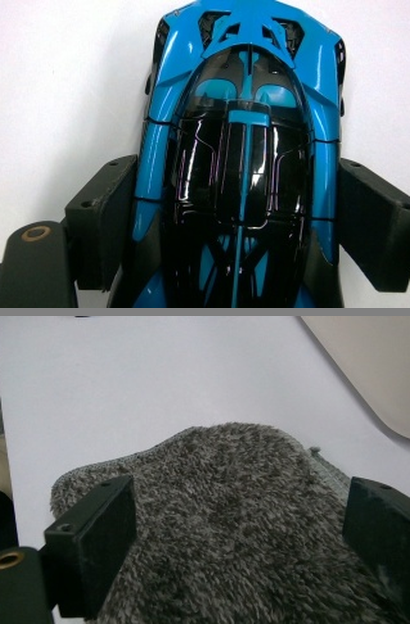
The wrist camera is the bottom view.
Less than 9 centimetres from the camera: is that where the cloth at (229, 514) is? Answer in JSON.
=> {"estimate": false}
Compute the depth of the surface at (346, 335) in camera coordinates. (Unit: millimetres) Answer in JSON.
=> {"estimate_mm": 249}
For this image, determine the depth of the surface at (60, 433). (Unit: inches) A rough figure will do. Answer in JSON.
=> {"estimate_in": 8}
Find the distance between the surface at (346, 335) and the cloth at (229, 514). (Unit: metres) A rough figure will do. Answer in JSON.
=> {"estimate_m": 0.22}
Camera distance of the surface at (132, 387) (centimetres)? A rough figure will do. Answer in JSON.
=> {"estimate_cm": 23}
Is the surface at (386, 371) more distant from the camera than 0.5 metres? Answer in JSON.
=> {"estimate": false}
